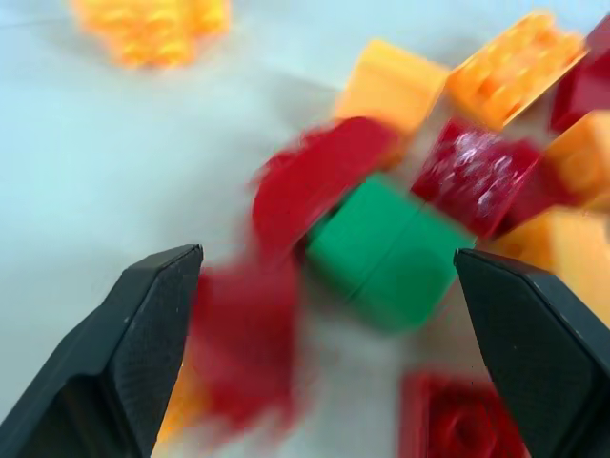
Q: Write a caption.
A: Colourful toy blocks lie scattered on a pale surface between two gripper fingers.
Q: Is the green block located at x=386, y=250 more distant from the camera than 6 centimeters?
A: Yes.
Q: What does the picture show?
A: A close-up from a gripper shows red, orange and green toy bricks on a light surface, some of them blurry.
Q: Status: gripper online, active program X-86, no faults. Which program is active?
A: The active program is X-86.
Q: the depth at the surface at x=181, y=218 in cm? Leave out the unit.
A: 13.2
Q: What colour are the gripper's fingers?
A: Black or dark grey
